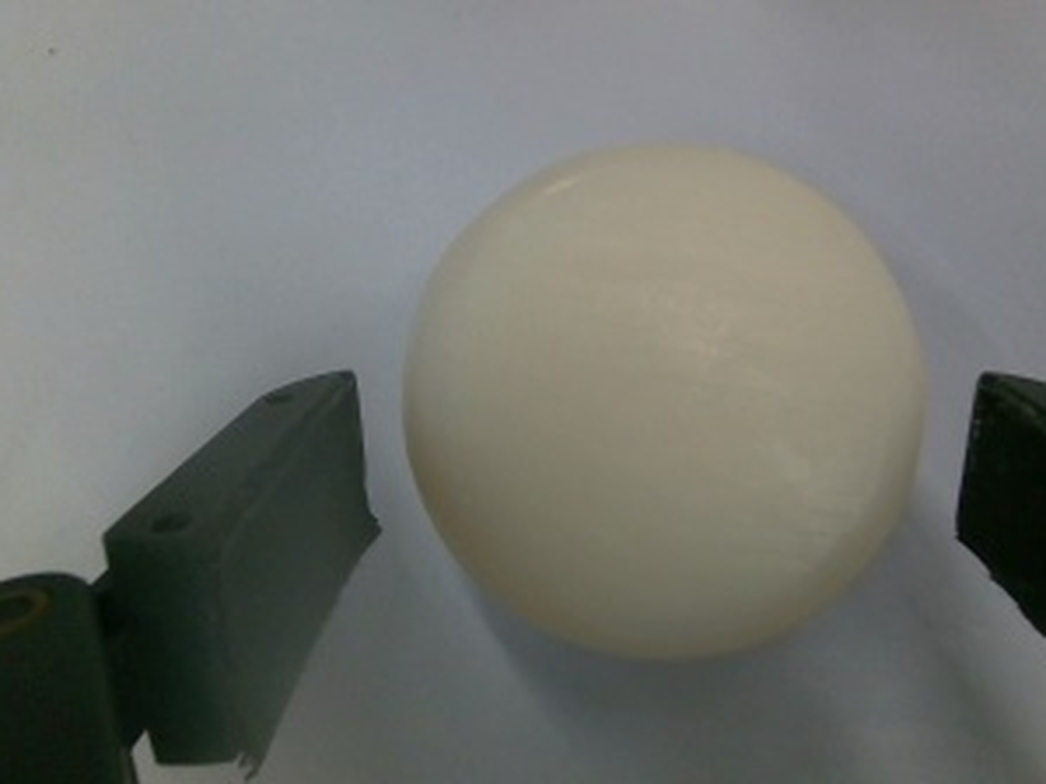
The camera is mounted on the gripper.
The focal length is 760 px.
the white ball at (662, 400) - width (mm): 64
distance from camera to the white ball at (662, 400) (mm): 90
